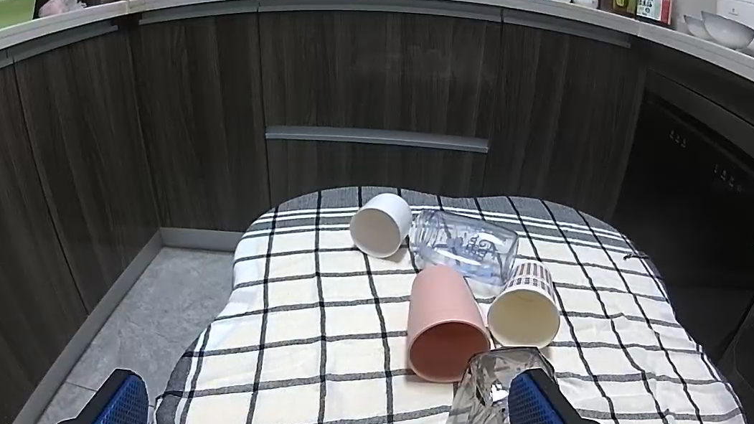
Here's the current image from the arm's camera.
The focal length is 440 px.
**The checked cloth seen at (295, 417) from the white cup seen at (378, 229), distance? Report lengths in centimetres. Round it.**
26 centimetres

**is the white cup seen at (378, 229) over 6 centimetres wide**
Yes

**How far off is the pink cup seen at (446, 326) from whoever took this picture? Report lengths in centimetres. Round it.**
38 centimetres

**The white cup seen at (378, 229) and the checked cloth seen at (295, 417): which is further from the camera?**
The white cup

